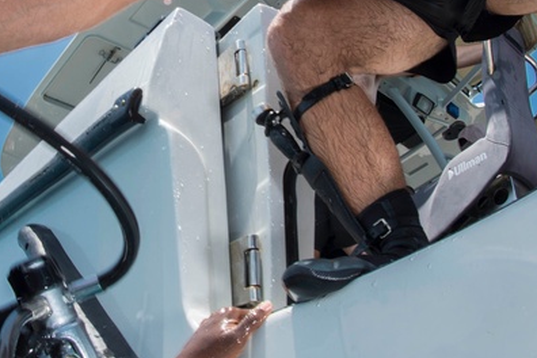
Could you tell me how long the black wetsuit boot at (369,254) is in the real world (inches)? It measures roughly 9 in.
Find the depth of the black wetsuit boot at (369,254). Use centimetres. The camera is 138 cm from the black wetsuit boot at (369,254).
